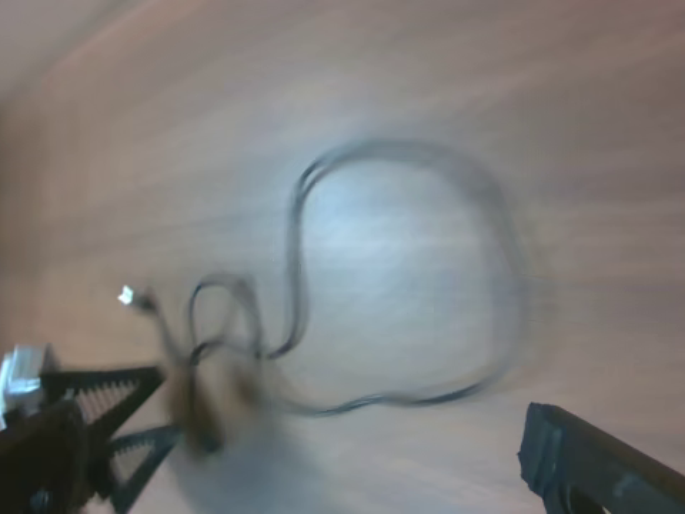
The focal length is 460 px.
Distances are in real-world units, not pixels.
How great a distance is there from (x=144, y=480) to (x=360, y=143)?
318 mm

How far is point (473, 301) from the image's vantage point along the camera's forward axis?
241 millimetres

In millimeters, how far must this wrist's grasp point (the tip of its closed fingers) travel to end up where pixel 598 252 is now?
168

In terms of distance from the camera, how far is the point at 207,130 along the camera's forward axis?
0.37m

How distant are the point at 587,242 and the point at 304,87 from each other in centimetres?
19.7

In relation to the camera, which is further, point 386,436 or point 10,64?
point 10,64

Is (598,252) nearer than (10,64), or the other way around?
(598,252)

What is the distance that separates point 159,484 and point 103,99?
0.39 metres

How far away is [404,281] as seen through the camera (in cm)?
26.4

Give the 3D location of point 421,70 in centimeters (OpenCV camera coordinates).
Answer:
(4.3, -10.3, 25.8)

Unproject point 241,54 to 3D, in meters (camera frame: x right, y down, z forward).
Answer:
(-0.077, -0.154, 0.346)

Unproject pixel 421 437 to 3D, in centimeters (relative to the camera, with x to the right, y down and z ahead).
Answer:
(4.3, 9.9, 25.7)

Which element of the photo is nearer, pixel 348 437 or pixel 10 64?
pixel 348 437

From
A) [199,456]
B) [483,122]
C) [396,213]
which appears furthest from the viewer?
[199,456]

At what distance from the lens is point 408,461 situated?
262 millimetres

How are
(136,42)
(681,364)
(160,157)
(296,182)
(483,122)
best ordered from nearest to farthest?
(681,364) → (483,122) → (296,182) → (160,157) → (136,42)

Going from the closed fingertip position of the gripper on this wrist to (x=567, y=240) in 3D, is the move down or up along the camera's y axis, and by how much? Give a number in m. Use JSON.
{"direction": "up", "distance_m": 0.042}

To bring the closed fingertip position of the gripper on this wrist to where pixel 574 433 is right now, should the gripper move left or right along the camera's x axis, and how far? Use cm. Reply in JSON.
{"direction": "right", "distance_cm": 4.7}

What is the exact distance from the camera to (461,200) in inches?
9.63

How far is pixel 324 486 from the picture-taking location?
29.7cm

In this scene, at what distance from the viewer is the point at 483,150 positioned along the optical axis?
0.24 m

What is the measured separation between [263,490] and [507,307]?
22.2 centimetres

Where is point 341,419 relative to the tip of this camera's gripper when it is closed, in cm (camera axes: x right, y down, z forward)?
(0.6, 6.7, 19.5)

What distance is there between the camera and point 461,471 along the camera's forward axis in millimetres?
244

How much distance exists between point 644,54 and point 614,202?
0.201 feet

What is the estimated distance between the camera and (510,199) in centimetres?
23.1

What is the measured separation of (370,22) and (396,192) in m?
0.10
